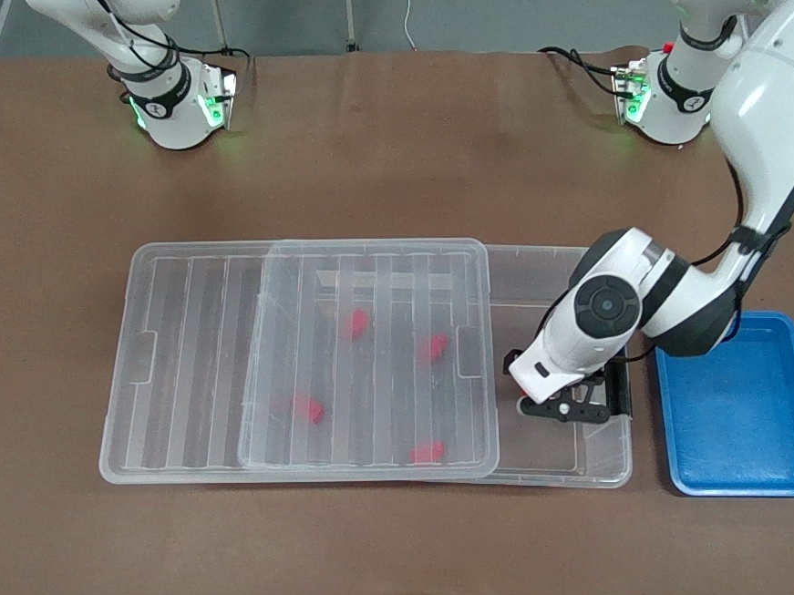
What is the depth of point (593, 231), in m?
1.216
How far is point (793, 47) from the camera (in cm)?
59.2
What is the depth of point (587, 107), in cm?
132.7
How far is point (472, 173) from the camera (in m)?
1.260
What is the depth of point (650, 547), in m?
1.002
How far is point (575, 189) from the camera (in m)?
1.248
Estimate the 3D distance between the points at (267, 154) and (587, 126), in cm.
69.9
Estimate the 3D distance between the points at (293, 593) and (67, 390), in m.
0.564
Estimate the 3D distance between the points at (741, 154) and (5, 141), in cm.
143.8
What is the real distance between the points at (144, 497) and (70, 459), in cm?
15.4
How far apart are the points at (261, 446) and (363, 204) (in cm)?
57.7
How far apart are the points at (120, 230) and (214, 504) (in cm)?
60.2
